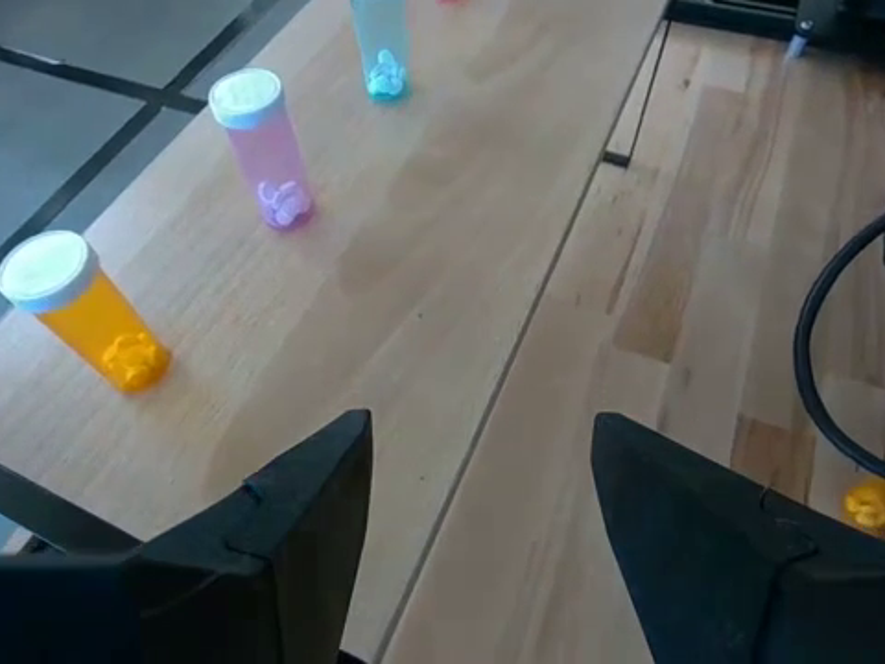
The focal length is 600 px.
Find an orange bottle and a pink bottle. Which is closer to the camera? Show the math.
Orange bottle: pixel (56, 284), depth ≈ 16.8 cm
Pink bottle: pixel (247, 107), depth ≈ 20.7 cm
Depths: 16.8 < 20.7
Answer: orange bottle
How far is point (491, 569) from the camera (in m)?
0.320
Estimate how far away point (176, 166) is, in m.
0.282
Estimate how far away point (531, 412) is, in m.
0.366
